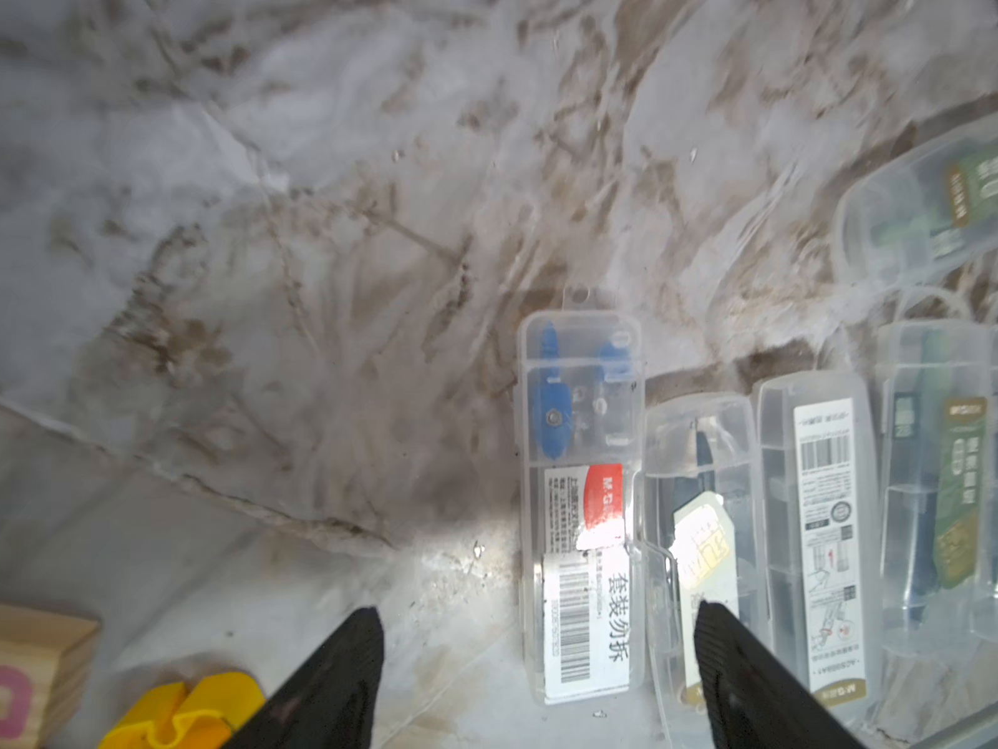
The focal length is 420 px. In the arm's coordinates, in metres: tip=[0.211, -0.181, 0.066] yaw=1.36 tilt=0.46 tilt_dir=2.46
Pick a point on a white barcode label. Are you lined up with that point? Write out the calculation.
White barcode label: pixel (585, 578)
Going straight down, the gripper lands at: (508, 528)
Gap right in the image ≈ 0.024 m
Gap up in the image ≈ -0.012 m
Image right, in the arm's axes = (cos(yaw), sin(yaw)) = (cos(1.36), sin(1.36)) = (0.209, 0.978)
Image up, in the arm's axes = (-sin(yaw), cos(yaw)) = (-0.978, 0.209)
Move = gap right × image right + gap up × image up = 0.024 × (0.209, 0.978) + (-0.012) × (-0.978, 0.209) = (0.017, 0.021) m
Target = tip + move = (0.211, -0.181) + (0.017, 0.021) = (0.228, -0.160) m
Distance to move = √(0.017² + 0.021²) = 0.027 m
Lined up (within 0.02 m)? 0.027 ≥ 0.02, so no
